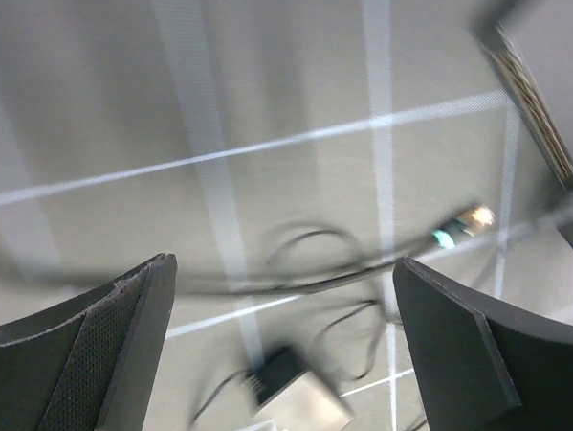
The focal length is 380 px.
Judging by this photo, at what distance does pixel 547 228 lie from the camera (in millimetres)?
312

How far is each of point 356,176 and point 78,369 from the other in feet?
0.66

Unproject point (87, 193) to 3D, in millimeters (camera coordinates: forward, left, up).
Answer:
(210, 111, 12)

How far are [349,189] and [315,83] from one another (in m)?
0.07

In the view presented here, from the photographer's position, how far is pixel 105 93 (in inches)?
7.77

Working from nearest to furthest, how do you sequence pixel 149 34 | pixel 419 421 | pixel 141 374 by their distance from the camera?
1. pixel 141 374
2. pixel 149 34
3. pixel 419 421

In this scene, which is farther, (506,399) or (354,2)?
(354,2)

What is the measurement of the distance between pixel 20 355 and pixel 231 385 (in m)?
0.24

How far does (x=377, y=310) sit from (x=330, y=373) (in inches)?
2.50

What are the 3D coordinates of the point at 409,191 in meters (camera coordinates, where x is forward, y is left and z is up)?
(0.265, -0.087, 0.017)

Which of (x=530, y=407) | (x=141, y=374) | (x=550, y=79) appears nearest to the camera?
(x=530, y=407)

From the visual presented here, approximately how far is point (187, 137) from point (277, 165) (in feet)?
0.18

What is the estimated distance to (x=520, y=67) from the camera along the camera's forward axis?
9.00 inches

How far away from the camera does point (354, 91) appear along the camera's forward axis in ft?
0.76

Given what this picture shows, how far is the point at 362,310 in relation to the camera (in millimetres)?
287

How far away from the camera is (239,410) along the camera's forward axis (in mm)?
286

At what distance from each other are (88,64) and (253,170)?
0.10m

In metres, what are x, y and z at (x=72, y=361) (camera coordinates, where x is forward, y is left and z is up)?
(0.079, 0.045, -0.031)

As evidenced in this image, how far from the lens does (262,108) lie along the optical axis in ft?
0.72

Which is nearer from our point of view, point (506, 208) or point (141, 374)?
point (141, 374)

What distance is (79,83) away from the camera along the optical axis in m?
0.19

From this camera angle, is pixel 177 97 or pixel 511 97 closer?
pixel 177 97

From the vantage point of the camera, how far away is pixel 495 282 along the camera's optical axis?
316mm
